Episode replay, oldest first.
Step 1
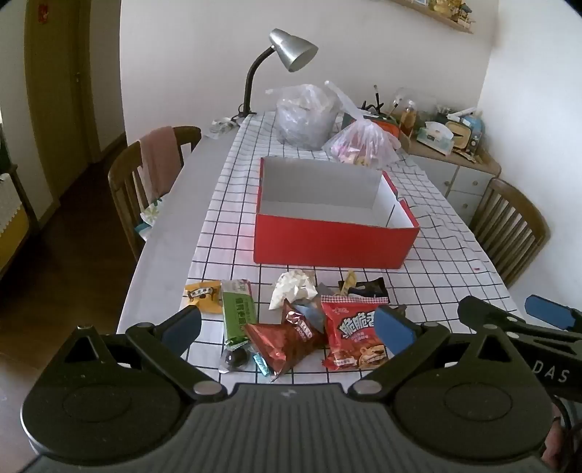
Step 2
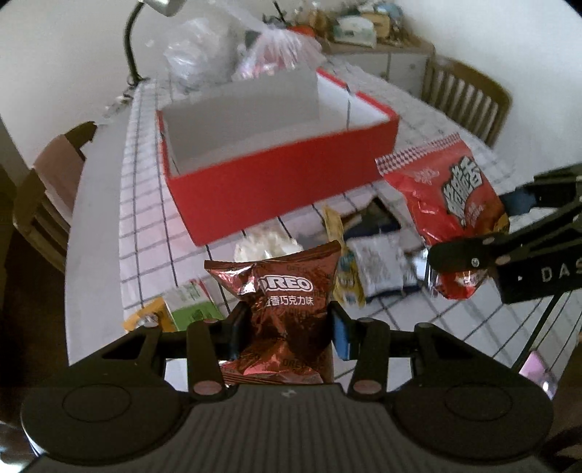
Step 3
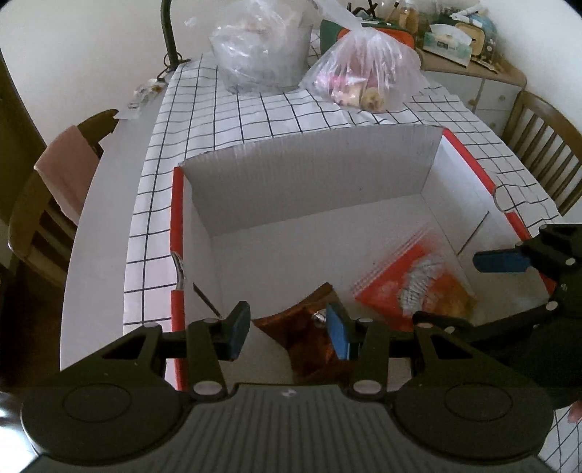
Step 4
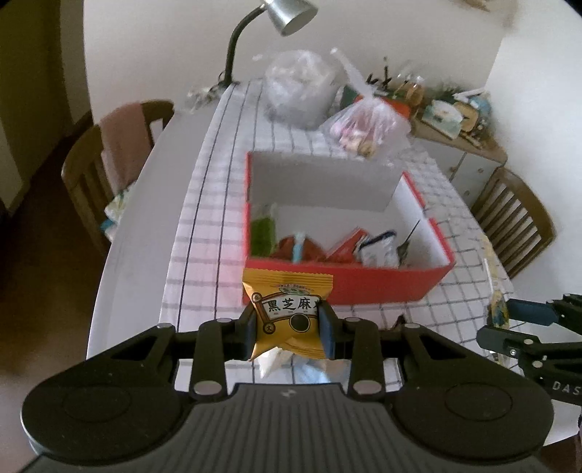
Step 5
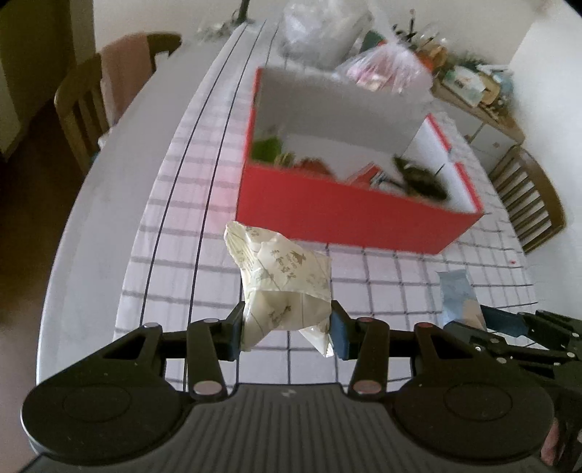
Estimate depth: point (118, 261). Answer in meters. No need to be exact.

~0.25 m

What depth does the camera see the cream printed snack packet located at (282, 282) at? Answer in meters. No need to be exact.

~0.13 m

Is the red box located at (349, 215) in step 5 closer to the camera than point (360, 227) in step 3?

yes

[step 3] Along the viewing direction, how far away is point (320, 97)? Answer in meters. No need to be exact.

~0.47 m

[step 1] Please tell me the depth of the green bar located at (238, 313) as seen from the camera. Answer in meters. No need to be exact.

~0.38 m

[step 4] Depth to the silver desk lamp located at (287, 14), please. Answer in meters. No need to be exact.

~0.54 m

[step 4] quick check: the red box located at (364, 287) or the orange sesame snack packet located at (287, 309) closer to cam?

the orange sesame snack packet

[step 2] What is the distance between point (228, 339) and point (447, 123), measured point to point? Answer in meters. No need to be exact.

~0.62 m

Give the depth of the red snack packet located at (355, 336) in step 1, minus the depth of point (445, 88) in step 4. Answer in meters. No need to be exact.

-0.63 m

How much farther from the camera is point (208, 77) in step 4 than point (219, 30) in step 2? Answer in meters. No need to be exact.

0.33 m

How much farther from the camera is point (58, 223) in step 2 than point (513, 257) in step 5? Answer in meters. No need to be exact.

0.19 m

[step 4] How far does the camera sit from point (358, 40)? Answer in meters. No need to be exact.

~0.84 m

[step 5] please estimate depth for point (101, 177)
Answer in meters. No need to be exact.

~0.30 m

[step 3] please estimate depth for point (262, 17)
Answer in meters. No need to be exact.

~0.40 m

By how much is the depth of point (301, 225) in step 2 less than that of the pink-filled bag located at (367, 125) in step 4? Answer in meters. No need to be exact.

0.29 m

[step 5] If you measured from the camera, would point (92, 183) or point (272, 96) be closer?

point (92, 183)

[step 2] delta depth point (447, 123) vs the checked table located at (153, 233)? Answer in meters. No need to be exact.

~0.15 m

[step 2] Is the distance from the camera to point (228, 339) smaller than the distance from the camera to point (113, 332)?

yes

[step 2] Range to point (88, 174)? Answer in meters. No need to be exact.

~0.46 m

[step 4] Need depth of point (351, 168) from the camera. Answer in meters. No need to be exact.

~0.45 m

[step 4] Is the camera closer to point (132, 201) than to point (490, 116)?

yes

